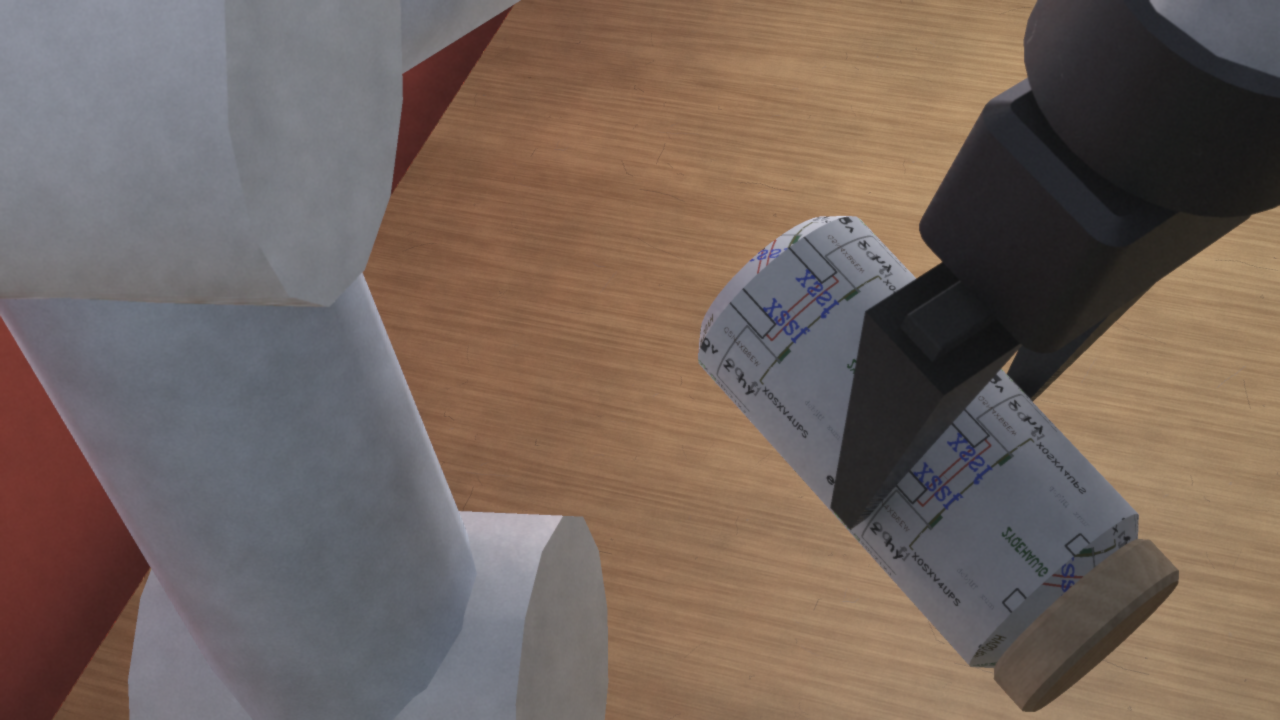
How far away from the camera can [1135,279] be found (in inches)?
22.29

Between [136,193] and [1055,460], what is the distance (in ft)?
0.886

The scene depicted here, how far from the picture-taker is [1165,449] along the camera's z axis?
3.262 feet

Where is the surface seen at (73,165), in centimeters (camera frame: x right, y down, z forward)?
(-11.2, -3.9, 49.7)

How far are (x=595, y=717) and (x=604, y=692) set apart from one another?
0.041ft

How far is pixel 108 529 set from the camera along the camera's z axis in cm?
104.9

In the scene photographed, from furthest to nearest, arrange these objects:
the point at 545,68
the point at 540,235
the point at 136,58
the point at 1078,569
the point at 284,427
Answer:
1. the point at 545,68
2. the point at 540,235
3. the point at 1078,569
4. the point at 284,427
5. the point at 136,58

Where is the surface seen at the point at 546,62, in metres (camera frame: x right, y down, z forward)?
(-0.045, -0.145, 1.220)

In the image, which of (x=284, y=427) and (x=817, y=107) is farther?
(x=817, y=107)

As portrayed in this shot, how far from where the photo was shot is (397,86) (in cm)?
58.1

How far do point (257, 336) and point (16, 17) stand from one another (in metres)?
0.108

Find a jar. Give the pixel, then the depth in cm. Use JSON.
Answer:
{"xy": [971, 502], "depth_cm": 65.0}

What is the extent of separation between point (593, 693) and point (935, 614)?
0.152m

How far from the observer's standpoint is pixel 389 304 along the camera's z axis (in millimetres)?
1118

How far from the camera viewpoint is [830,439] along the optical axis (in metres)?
0.667

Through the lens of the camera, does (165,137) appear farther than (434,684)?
No

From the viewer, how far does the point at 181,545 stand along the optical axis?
63.1 cm

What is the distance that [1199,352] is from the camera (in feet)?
3.369
